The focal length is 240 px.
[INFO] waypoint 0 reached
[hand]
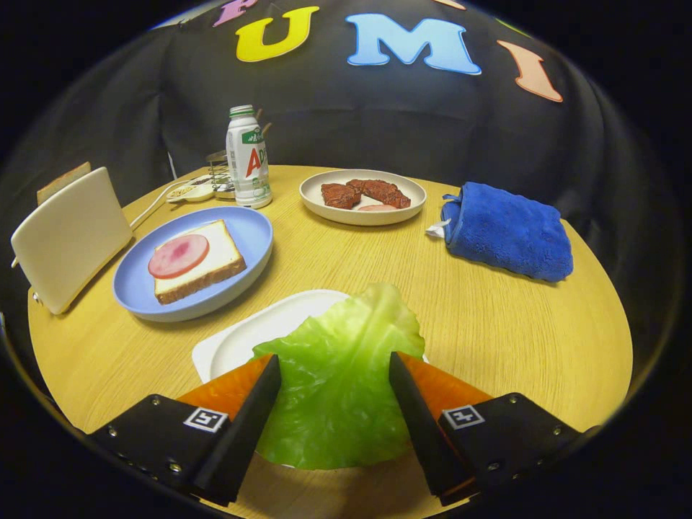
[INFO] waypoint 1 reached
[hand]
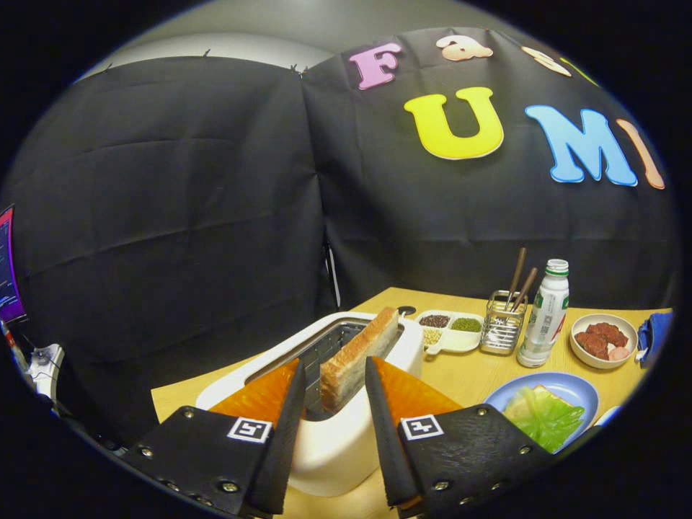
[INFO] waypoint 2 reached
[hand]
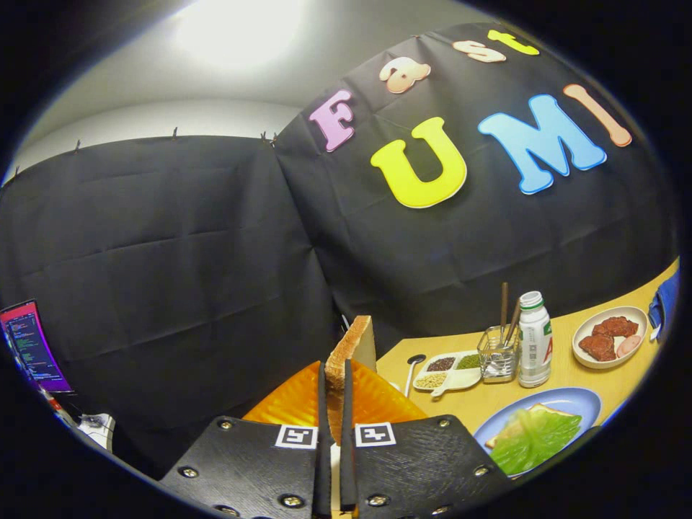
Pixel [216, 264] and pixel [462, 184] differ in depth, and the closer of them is pixel [462, 184].
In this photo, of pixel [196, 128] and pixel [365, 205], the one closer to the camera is pixel [365, 205].
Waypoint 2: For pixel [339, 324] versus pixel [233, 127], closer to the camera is pixel [339, 324].
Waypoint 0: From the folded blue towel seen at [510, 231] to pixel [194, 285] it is 0.379 m.
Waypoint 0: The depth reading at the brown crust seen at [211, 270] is 0.217 m.
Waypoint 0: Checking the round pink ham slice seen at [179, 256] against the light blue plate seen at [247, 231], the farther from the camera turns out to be the light blue plate.
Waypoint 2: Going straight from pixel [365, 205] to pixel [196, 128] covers 1.579 m.
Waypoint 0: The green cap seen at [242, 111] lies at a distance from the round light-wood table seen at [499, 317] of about 0.458 m.
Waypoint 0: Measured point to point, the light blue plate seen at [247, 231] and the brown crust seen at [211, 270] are 0.096 m apart.
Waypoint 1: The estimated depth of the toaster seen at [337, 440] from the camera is 0.084 m.
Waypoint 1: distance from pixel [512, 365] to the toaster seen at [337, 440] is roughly 0.381 m
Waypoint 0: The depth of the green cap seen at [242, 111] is 0.266 m.
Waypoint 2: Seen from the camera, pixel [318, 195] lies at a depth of 1.065 m.
